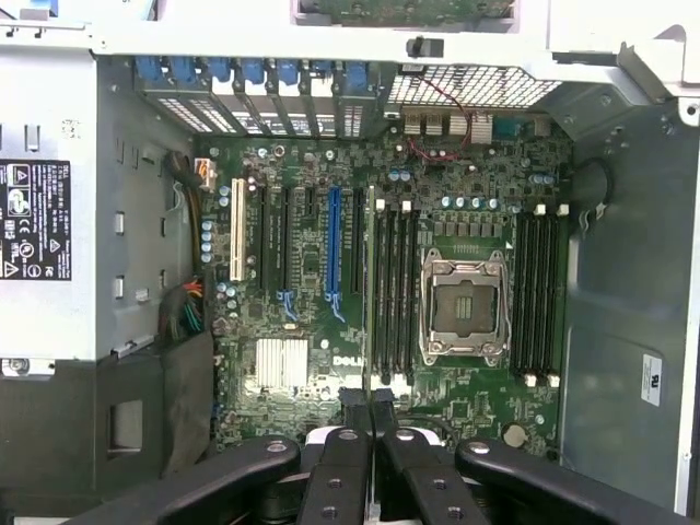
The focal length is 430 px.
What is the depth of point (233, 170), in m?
0.37
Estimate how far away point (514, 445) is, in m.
0.38
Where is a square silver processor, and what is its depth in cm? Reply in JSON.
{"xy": [465, 322], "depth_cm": 37.8}
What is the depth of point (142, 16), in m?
0.36
